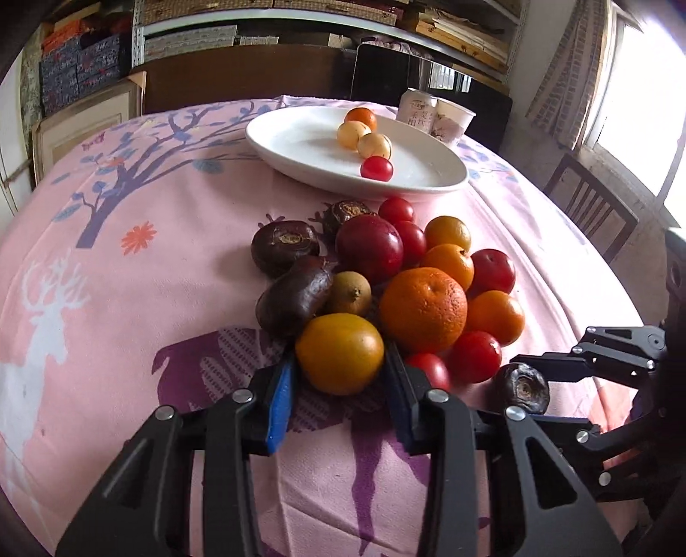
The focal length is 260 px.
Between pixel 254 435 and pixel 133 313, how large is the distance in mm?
116

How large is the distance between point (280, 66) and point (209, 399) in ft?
3.766

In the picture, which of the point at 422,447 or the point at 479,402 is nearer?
the point at 422,447

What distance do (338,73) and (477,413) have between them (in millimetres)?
1213

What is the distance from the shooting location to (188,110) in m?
0.359

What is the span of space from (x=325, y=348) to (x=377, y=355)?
21 millimetres

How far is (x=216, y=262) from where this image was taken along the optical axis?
0.512 feet

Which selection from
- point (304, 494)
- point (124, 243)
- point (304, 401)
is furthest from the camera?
point (124, 243)

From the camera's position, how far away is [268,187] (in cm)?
21.7

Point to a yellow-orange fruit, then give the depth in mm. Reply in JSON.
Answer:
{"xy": [340, 353], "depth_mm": 98}

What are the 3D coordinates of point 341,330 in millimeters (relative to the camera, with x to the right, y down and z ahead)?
(1, 19, 102)

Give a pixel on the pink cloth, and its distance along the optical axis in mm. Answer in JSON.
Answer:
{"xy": [172, 279], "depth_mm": 142}

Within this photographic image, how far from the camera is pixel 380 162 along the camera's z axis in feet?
0.729

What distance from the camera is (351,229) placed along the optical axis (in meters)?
0.145

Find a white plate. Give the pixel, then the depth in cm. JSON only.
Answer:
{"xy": [301, 141], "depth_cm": 28.9}

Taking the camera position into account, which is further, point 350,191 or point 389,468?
point 350,191

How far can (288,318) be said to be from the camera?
0.106 m

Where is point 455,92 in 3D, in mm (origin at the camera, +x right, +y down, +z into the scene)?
(562, -921, 942)

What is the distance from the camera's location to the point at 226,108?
371mm

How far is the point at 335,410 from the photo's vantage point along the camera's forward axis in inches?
4.47
